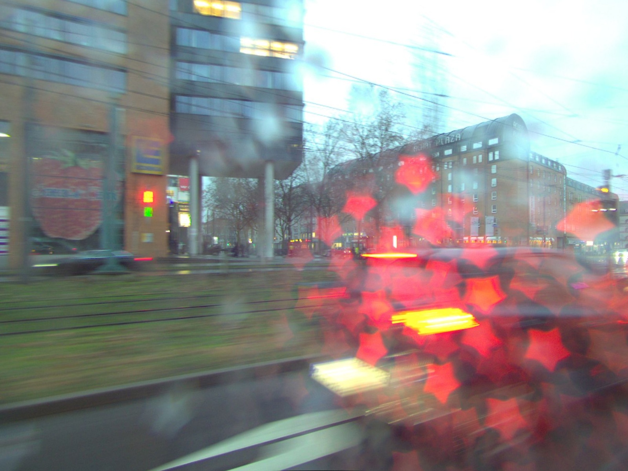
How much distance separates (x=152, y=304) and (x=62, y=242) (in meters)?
25.7

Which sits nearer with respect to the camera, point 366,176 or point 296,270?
point 296,270

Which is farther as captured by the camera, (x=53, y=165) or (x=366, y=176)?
(x=366, y=176)

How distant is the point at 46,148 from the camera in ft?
99.6

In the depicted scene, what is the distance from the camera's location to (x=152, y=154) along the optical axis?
110 ft

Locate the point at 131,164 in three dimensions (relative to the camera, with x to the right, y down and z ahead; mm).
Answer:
(-15167, -5707, 32619)

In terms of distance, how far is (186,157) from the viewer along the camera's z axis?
4043 cm

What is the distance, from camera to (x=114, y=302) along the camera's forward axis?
10.6 meters

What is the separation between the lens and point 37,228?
3005 cm

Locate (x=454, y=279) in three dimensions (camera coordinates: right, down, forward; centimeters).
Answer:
(96, 29, 262)

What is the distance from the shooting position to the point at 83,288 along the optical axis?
13450 mm

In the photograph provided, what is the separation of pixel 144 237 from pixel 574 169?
30824 millimetres

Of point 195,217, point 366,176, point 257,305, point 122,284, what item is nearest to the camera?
point 257,305

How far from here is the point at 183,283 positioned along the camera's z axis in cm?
1497

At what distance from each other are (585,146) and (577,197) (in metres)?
2.06

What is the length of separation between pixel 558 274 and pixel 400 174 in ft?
139

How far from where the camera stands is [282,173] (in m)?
48.7

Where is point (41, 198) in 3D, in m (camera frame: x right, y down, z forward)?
(-20.83, -2.74, 30.16)

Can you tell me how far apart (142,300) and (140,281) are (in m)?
4.58

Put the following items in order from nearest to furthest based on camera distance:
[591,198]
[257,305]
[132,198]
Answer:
[257,305] < [591,198] < [132,198]

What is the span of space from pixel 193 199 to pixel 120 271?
23048 millimetres

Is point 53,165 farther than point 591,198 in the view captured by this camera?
Yes

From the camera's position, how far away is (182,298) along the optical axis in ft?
36.8
